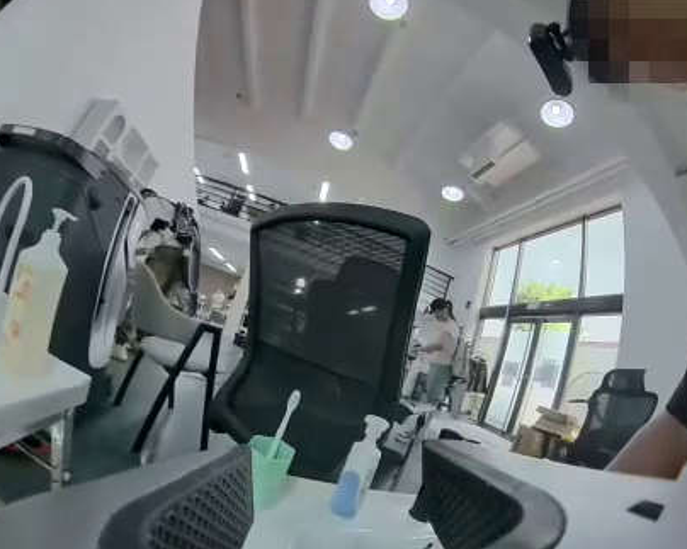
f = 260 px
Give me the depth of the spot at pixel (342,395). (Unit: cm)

Around 49.7 cm.

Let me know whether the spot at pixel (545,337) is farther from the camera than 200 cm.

yes

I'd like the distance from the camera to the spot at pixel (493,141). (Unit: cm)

Estimated at 423.2 cm.

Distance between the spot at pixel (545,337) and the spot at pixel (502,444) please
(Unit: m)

Roughly 2.039 m.

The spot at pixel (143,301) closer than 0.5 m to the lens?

no

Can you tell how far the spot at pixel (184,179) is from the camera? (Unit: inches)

Estimated at 126.6 in.

